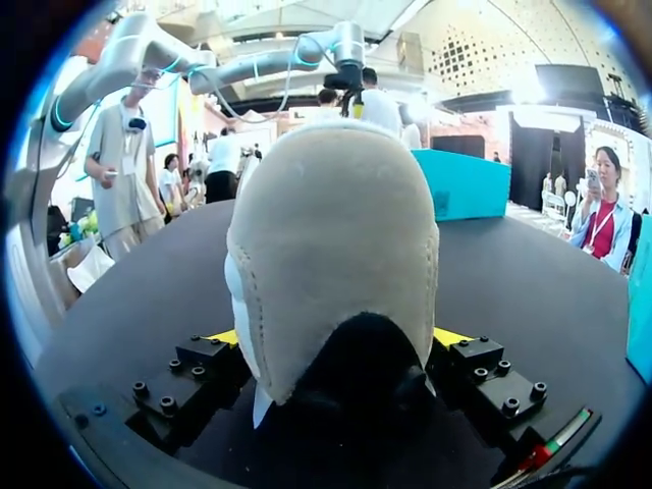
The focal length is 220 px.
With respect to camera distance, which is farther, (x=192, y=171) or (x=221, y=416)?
(x=192, y=171)

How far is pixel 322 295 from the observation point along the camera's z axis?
0.051m

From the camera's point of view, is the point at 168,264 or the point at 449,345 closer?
the point at 449,345

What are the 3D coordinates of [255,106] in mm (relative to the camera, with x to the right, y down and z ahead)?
(-2666, -4494, 5191)

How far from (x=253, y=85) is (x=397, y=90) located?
4.023 metres

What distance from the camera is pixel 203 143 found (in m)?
3.620

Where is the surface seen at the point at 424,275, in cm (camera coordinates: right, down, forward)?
(2.3, 0.7, 5.6)

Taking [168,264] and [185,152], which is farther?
[185,152]

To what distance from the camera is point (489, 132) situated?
4.440 m

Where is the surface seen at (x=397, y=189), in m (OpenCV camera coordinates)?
(0.014, -0.015, 0.051)

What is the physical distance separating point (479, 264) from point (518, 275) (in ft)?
0.184

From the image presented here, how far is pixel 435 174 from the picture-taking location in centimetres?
35.2

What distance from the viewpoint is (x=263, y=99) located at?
510.9cm

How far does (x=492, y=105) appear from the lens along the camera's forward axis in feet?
12.694

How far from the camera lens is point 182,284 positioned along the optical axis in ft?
0.661

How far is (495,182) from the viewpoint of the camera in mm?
402

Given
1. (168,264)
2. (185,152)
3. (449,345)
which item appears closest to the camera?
(449,345)

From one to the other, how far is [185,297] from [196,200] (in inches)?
163.23

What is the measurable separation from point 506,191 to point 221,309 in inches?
25.07

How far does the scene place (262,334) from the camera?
0.052 metres

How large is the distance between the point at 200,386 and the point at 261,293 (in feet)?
0.134

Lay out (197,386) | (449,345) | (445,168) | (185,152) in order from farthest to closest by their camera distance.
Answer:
1. (185,152)
2. (445,168)
3. (449,345)
4. (197,386)

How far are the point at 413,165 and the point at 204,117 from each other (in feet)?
18.638
